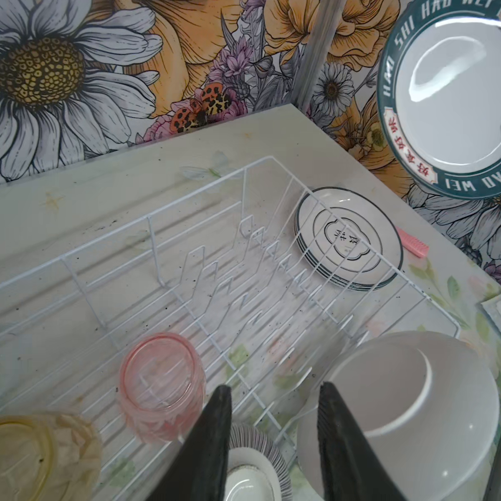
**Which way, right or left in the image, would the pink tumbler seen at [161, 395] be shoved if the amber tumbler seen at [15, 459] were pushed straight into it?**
Right.

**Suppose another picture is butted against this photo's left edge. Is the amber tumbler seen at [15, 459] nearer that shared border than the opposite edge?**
Yes.

